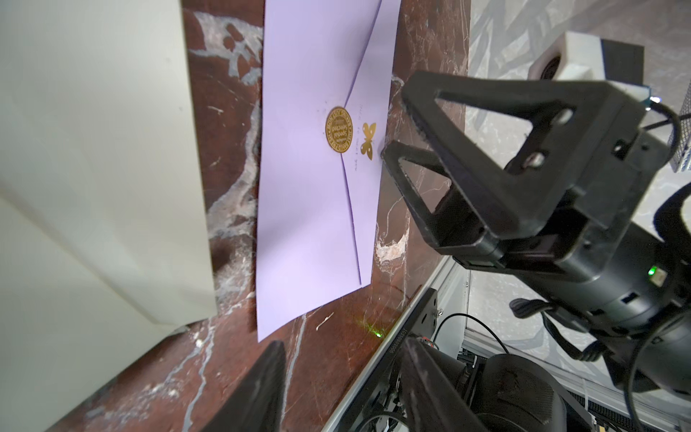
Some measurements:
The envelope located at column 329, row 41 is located 150 mm from the end effector's fingertips.
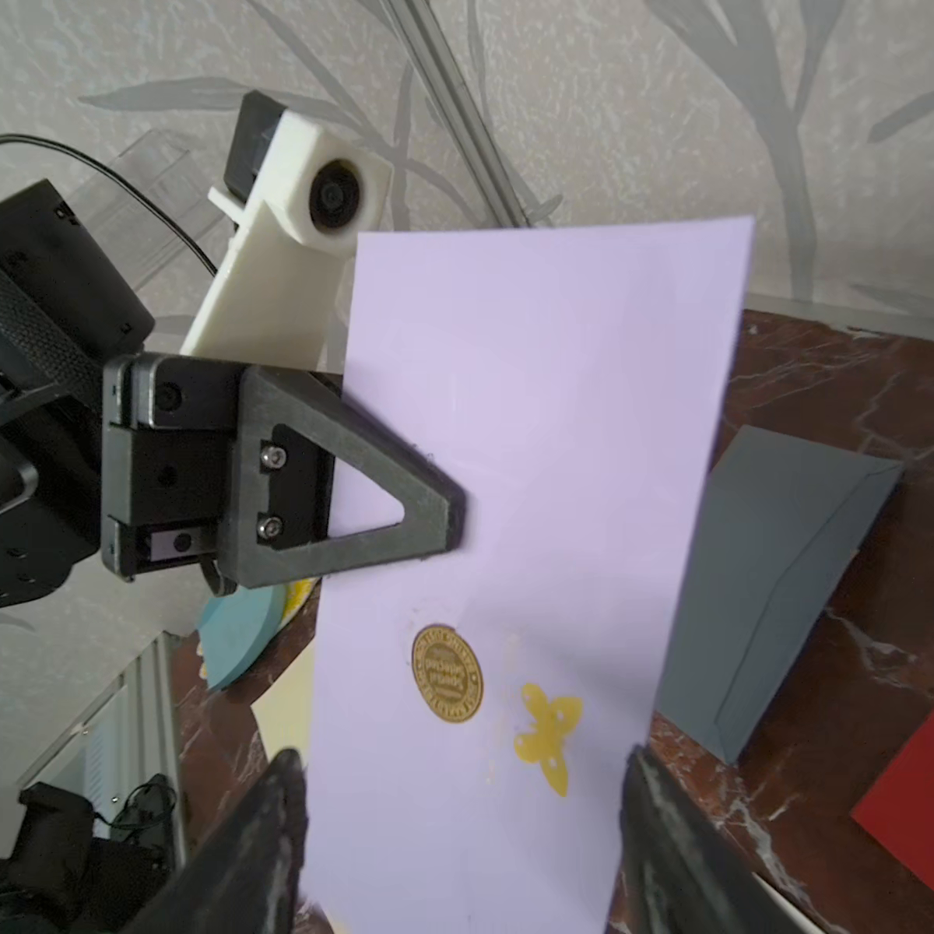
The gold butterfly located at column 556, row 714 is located 36 mm from the end effector's fingertips.
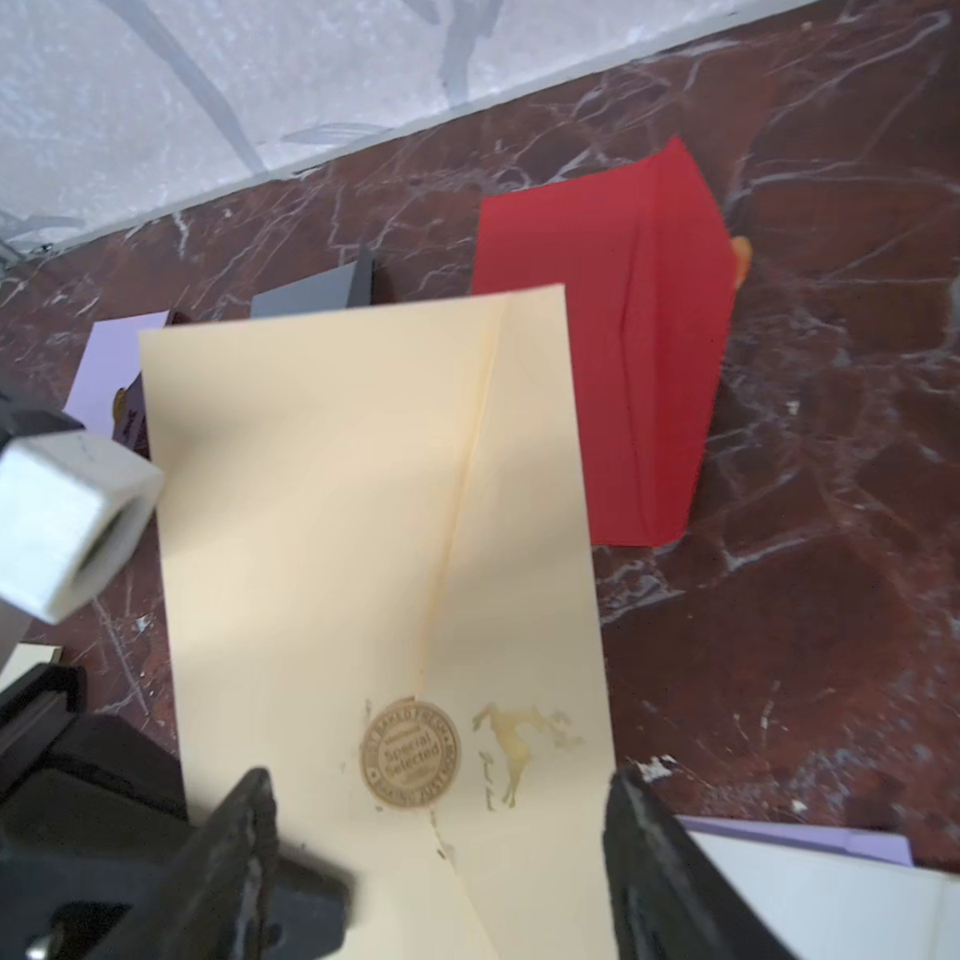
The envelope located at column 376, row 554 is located 58 mm from the end effector's fingertips.
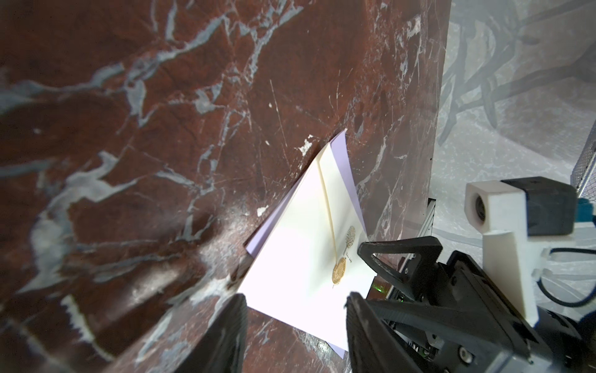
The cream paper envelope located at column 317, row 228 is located 76 mm from the end effector's fingertips.
